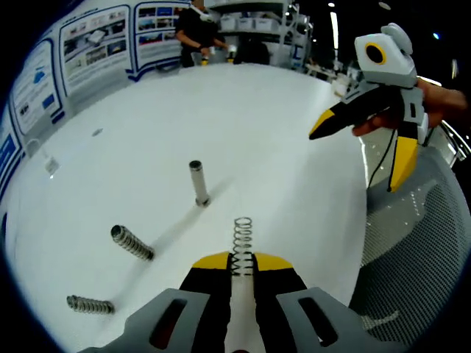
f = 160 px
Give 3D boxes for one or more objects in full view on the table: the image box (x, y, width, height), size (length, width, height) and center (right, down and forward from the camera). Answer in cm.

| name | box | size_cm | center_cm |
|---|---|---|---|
| metal cylindrical pin | [189, 160, 21, 47] | [1.3, 0.9, 5.7] | [-3.5, 1.1, 15.2] |

